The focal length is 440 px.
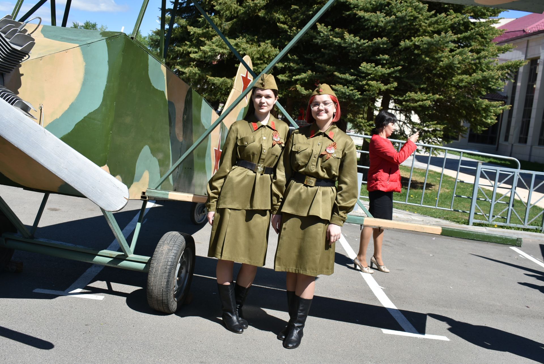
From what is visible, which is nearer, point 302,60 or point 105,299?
point 105,299

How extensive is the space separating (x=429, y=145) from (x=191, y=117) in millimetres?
6904

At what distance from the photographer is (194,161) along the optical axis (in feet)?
17.1

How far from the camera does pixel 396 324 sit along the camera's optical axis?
3854mm

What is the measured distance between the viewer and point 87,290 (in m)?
3.88

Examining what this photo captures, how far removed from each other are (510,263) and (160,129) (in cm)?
540

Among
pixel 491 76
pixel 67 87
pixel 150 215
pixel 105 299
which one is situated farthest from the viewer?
pixel 491 76

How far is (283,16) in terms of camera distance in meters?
12.2

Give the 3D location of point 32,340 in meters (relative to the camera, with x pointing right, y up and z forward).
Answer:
(-1.62, -1.07, 2.94)

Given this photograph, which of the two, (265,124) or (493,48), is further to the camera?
(493,48)

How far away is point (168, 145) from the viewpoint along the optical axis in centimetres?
414

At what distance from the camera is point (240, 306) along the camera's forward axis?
3.54 metres

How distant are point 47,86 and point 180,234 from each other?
1.45 metres

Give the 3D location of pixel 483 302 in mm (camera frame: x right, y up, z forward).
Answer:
(2264, -1286, 4672)

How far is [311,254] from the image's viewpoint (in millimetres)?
3051

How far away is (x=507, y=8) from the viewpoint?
11.8 ft

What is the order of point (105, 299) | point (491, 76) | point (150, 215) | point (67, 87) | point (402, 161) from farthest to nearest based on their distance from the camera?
point (491, 76), point (150, 215), point (402, 161), point (105, 299), point (67, 87)

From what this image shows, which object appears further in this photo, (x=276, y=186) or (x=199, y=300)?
(x=199, y=300)

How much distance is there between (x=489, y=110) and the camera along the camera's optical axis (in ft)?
38.4

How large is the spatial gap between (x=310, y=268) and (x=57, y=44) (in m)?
2.41

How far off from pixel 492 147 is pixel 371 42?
23744 mm

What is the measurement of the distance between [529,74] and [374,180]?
2731 centimetres

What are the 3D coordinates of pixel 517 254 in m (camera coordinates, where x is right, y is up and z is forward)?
(3.93, -1.16, 6.98)
